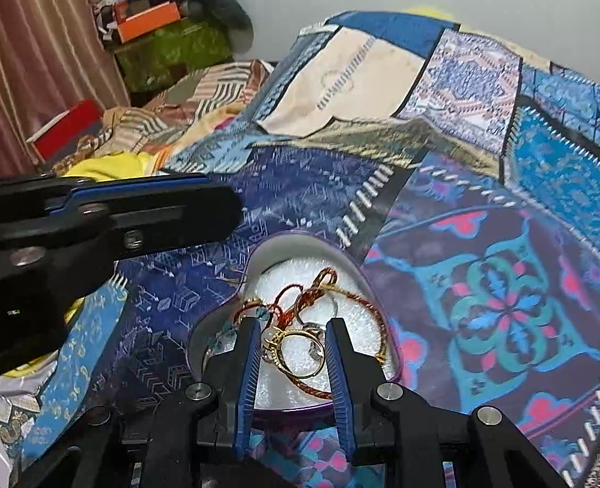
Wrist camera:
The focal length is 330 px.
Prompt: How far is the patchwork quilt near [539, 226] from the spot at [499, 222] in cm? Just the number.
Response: 4.0

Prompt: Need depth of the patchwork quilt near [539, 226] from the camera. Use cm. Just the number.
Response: 19.5

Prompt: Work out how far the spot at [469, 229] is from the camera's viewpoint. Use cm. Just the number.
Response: 19.2

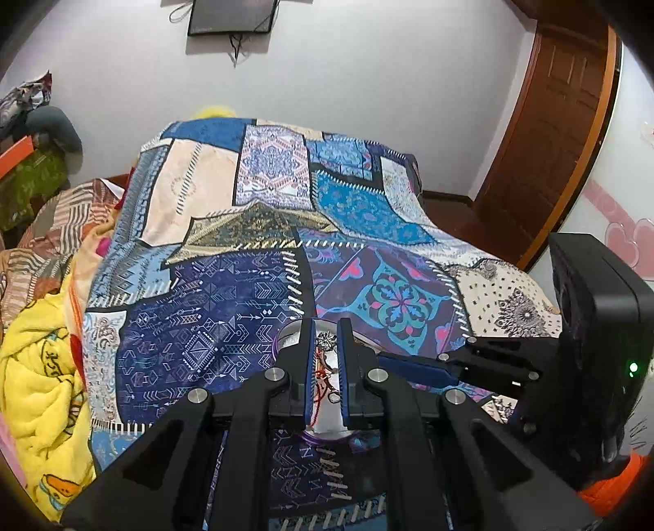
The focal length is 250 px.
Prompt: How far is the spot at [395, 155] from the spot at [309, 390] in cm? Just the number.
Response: 80.2

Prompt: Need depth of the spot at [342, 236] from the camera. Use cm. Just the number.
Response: 34.2

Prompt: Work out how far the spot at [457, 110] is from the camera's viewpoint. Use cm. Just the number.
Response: 138.0

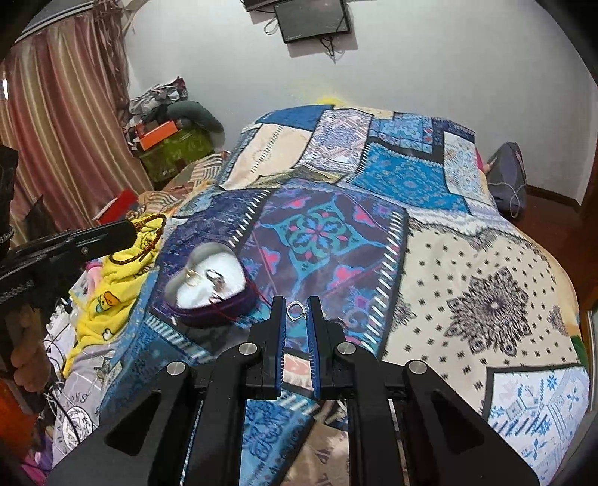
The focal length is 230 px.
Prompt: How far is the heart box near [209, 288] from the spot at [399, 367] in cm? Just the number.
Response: 21.0

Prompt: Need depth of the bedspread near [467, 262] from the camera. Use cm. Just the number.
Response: 20.4

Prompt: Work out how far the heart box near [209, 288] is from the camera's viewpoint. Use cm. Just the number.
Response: 23.6

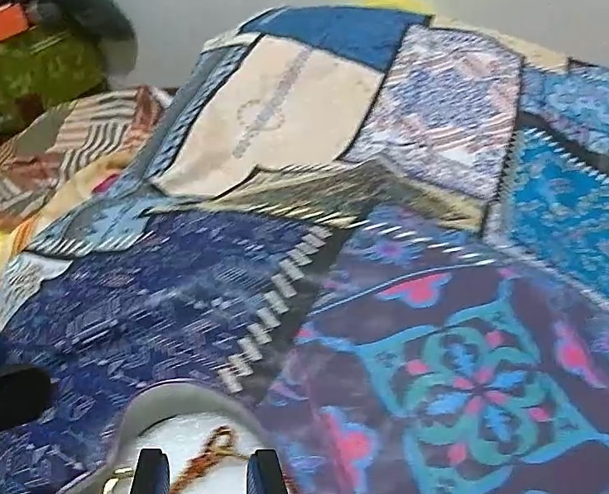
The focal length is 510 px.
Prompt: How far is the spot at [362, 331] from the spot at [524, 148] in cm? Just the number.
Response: 39.1

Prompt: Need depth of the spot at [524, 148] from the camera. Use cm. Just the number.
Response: 53.1

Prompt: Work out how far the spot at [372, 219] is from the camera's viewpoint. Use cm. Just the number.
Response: 32.2

